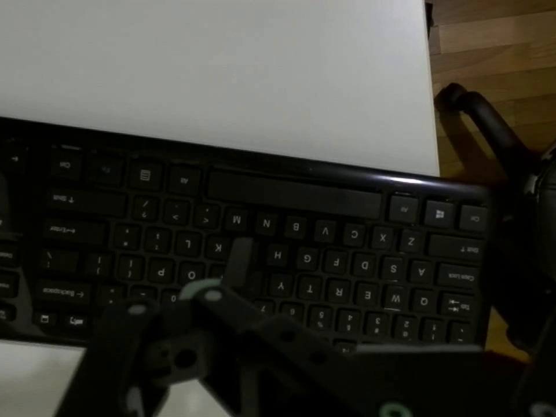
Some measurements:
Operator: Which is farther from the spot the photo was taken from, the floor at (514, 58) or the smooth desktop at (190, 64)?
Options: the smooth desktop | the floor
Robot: the floor
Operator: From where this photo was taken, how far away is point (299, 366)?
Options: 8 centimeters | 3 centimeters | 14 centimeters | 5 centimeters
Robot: 8 centimeters
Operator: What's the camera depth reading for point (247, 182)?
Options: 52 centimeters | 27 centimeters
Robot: 27 centimeters
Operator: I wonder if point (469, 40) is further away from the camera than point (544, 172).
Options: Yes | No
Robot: Yes
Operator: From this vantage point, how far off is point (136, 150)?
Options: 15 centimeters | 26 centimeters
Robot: 26 centimeters
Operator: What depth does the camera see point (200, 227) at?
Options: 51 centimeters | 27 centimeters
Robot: 27 centimeters
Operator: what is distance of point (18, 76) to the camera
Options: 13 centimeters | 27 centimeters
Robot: 27 centimeters
